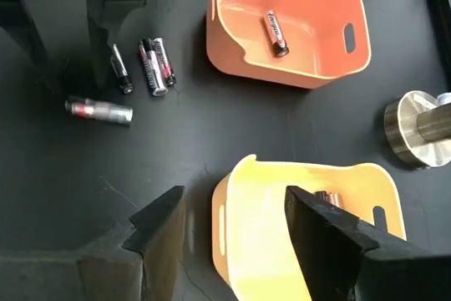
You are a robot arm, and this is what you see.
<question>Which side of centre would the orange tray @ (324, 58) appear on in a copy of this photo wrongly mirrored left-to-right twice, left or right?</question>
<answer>right</answer>
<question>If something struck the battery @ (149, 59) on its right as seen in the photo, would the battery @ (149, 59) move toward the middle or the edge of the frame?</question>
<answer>the edge</answer>
